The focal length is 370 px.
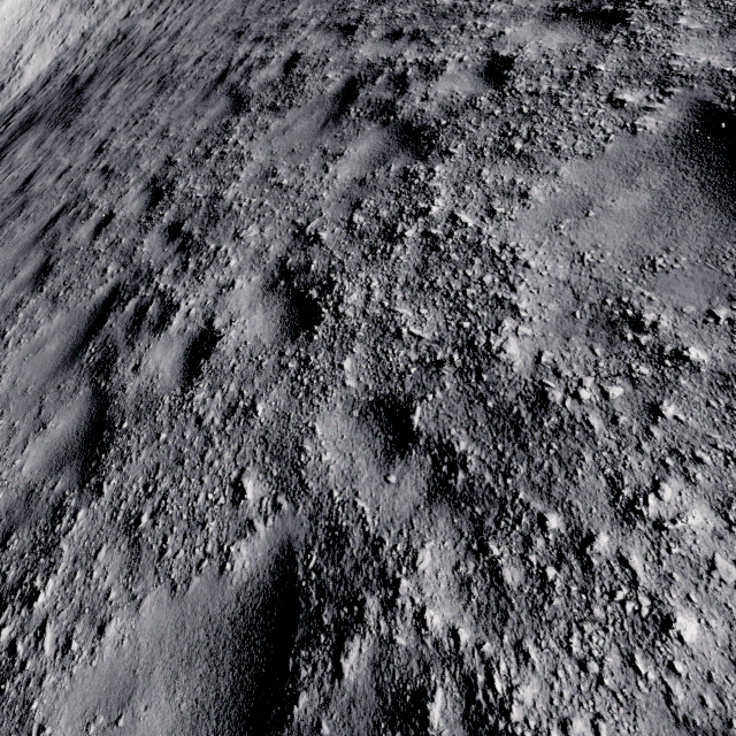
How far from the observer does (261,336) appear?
3.08m

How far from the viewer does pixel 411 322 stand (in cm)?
259

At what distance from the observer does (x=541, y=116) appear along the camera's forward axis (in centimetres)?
319

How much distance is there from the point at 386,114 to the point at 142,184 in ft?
14.0

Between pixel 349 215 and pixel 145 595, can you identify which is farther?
pixel 349 215

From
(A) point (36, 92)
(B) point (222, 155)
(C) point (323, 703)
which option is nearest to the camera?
(C) point (323, 703)

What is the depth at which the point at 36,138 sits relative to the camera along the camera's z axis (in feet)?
36.9

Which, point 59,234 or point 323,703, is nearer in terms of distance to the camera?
point 323,703

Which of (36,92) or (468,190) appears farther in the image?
(36,92)

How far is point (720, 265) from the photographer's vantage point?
203 centimetres

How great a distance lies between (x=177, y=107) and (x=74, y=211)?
9.57ft

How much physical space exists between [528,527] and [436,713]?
2.82 feet

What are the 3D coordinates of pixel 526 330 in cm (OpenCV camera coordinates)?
(97, -23, 225)

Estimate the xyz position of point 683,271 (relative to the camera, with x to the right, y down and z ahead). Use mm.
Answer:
(1789, -544, 2086)

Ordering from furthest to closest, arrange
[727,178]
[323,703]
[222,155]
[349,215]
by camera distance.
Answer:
1. [222,155]
2. [349,215]
3. [727,178]
4. [323,703]

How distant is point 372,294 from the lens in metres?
2.86

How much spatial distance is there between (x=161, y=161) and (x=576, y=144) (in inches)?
247

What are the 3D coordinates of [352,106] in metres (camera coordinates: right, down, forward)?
(-0.19, -3.26, 4.59)

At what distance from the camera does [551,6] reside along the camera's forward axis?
4.05m

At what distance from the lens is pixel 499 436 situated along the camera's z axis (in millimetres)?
1998

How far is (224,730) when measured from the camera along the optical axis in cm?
178

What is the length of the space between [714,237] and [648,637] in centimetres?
213

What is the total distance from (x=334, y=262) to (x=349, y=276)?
0.27 meters
